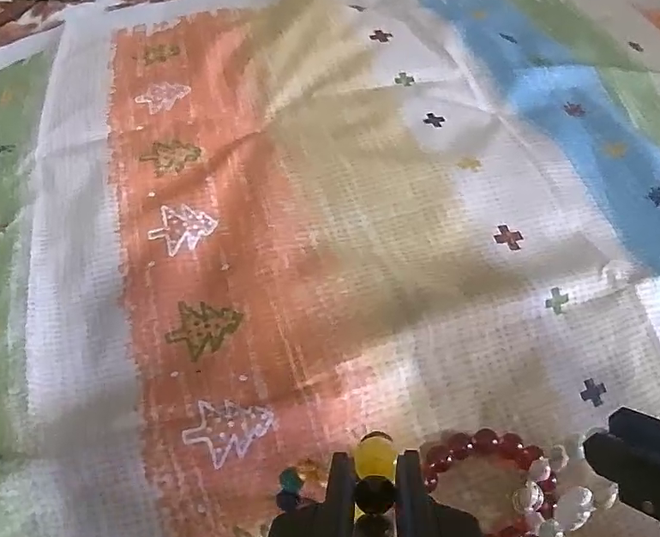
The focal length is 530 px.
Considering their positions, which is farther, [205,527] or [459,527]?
[205,527]

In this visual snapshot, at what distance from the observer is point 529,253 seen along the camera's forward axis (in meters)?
0.31

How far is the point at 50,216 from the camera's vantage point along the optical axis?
0.31m

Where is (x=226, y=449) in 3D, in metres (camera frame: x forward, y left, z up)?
(0.228, 0.048, -0.081)

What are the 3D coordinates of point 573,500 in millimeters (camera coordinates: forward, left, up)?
(214, -116, -108)

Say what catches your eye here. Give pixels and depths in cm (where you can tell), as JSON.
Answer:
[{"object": "striped cloth", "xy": [279, 256], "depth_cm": 29.9}, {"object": "red bracelet", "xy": [477, 449]}]

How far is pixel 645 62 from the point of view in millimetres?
482

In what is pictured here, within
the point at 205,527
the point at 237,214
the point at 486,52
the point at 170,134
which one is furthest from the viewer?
the point at 486,52

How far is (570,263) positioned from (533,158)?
9.6 centimetres

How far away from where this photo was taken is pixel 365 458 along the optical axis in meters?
0.12

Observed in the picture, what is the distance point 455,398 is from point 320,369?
7.1 centimetres

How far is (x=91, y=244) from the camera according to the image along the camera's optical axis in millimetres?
299

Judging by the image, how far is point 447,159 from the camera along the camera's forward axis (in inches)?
13.69

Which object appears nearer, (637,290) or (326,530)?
(326,530)

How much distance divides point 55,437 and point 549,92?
44.3 centimetres

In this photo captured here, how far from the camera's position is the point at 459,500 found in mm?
224

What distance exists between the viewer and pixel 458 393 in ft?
0.85

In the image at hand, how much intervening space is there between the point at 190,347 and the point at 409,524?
0.20m
